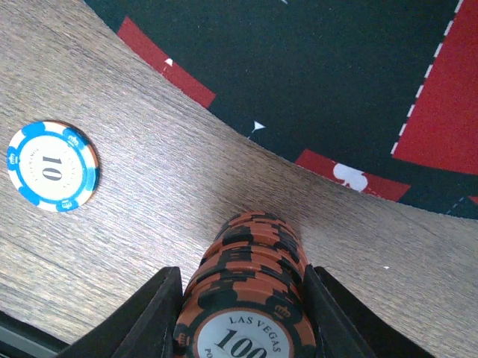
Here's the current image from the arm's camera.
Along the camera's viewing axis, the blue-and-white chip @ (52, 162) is 12cm out.
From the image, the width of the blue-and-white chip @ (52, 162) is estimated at 4cm.
